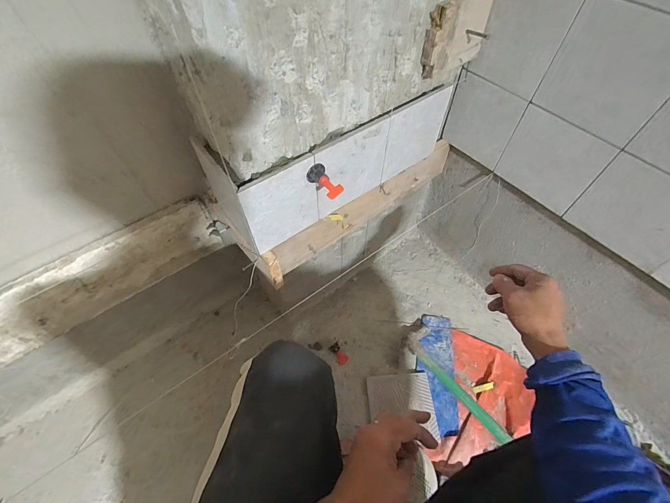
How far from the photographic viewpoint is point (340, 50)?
399 mm

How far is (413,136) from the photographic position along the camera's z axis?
0.605 m

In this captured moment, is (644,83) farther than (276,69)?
Yes

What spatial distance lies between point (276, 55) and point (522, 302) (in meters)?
0.418

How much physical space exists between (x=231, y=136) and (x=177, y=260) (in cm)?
40.1

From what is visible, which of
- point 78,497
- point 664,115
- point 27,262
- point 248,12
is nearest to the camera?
point 248,12

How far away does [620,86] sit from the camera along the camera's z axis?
43.5 centimetres

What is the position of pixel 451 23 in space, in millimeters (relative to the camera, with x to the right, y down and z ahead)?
(170, -332, 467)

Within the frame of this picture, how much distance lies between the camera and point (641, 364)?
0.640 metres

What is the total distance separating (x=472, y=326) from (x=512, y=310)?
1.590 ft

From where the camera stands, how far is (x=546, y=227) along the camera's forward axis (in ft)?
2.136

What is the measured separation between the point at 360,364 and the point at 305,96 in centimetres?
65.3

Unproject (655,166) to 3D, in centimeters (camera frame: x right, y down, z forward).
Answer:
(44.0, -11.6, 44.1)

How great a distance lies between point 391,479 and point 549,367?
212 millimetres

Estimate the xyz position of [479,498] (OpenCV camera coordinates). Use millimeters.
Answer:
(174, 298, 387)

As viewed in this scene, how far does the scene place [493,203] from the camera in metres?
0.727

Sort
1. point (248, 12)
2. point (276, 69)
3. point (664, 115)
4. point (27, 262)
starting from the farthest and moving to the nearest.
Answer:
point (27, 262), point (664, 115), point (276, 69), point (248, 12)

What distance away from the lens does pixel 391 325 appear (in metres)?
0.883

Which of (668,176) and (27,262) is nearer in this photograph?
(668,176)

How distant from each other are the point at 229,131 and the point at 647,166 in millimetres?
569

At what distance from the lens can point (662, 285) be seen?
1.693ft

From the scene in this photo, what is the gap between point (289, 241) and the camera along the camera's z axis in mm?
574
